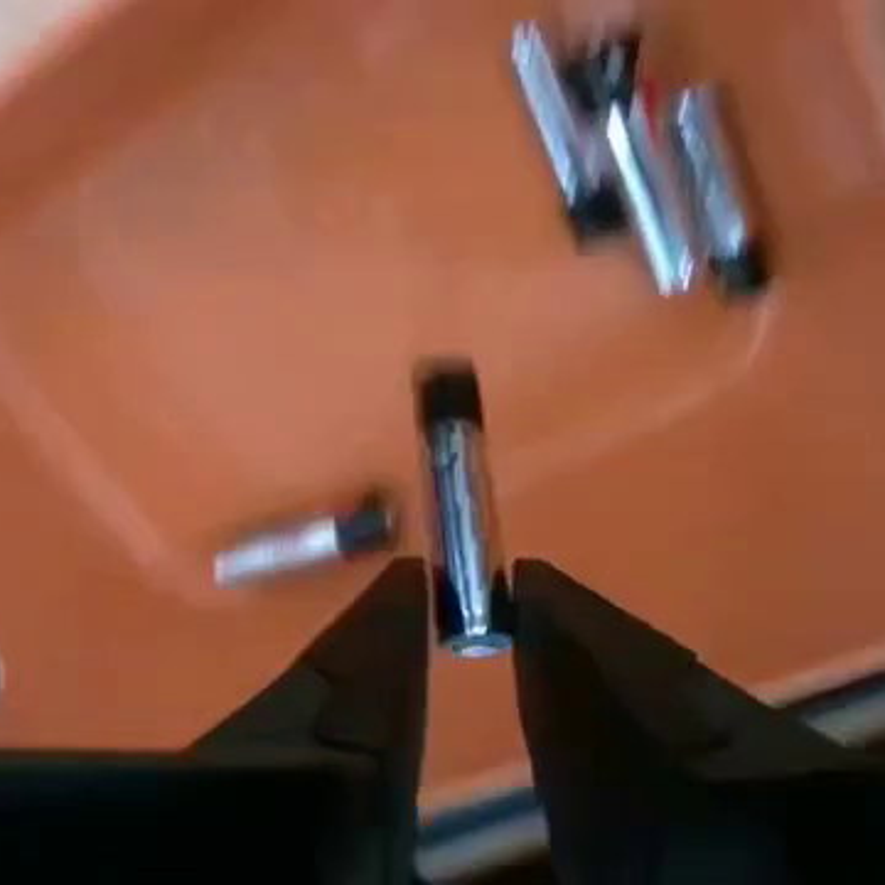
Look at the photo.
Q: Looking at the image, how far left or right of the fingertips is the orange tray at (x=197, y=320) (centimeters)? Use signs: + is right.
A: -5.8
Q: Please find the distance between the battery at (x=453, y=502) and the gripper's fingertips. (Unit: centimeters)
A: 1.1
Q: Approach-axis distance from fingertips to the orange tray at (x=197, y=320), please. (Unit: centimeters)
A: 8.9
